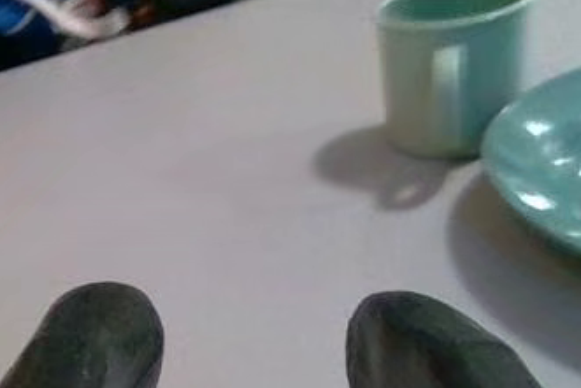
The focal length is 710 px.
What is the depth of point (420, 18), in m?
0.416
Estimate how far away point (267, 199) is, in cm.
40.0
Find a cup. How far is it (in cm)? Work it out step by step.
Position in the image: (451, 64)
Endpoints: (381, 68), (520, 68)
Apparent size = 520 - 381 = 139 px
True size ≈ 7.0 cm
Distance from the camera = focal length * true size / apparent size = 710 * 7.0 / 139 = 35.8 cm
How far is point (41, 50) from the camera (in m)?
0.883
